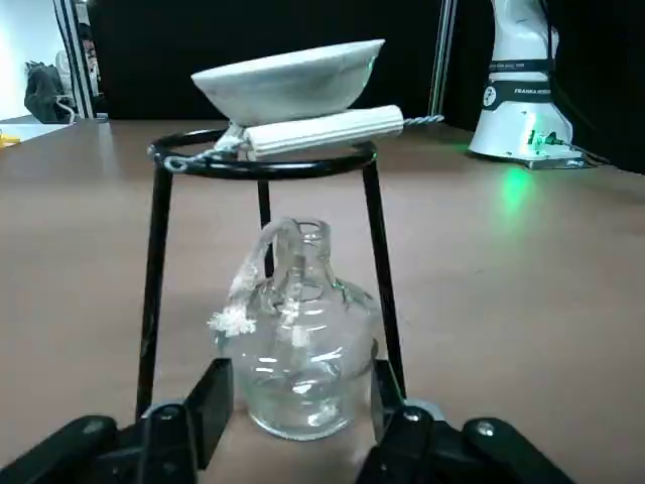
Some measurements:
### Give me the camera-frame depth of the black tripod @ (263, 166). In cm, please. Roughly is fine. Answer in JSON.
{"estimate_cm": 11}

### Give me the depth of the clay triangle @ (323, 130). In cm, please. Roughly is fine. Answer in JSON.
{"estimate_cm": 12}

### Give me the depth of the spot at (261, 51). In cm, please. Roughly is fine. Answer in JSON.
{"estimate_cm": 119}

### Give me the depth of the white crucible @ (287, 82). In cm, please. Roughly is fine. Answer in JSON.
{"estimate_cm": 11}

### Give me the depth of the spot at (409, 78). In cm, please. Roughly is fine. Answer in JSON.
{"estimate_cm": 130}

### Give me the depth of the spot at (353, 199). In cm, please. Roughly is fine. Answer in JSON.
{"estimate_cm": 52}

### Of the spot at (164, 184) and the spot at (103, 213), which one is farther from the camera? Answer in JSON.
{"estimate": "spot at (103, 213)"}

